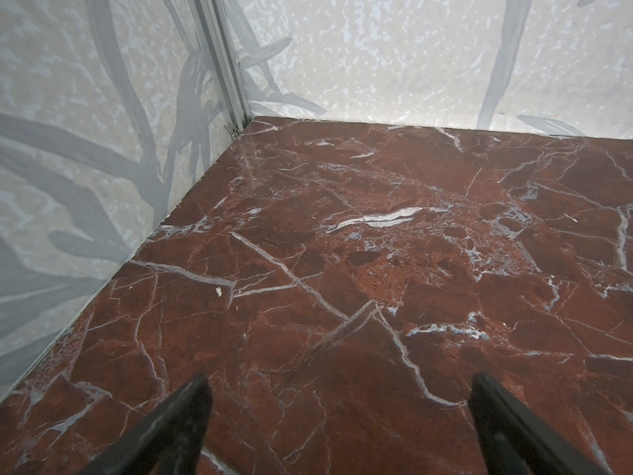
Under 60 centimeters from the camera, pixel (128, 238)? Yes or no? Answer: Yes.
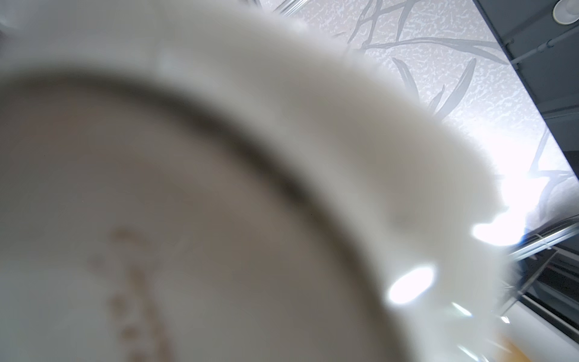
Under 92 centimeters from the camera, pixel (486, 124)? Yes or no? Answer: Yes.
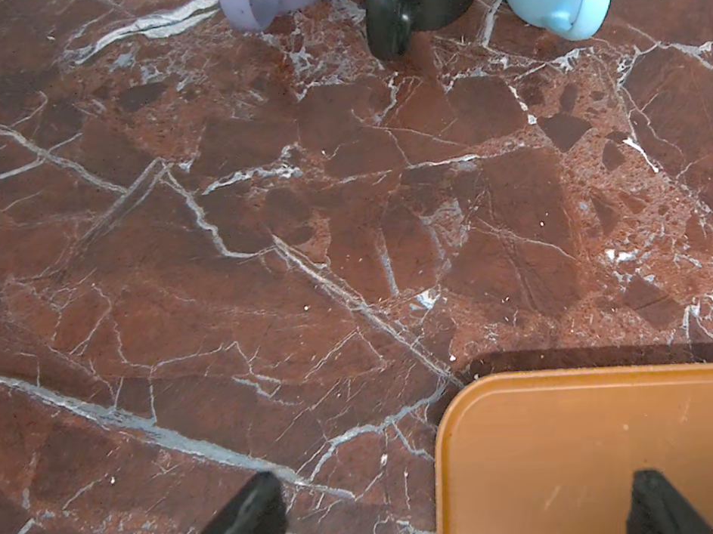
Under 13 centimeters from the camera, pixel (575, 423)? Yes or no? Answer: No.
